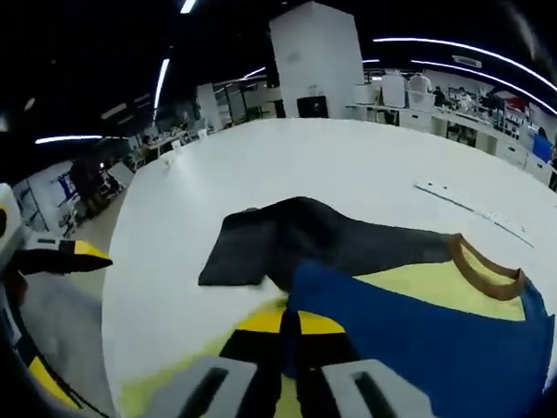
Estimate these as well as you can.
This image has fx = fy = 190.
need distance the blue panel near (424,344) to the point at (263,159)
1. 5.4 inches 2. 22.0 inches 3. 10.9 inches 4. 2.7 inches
2

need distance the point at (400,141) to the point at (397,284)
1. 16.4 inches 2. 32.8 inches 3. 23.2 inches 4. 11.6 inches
3

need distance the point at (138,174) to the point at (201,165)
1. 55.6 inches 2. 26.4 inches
2

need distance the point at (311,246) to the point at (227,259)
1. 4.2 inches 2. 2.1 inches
1

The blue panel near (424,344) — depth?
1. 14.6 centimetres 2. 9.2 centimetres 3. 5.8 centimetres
2

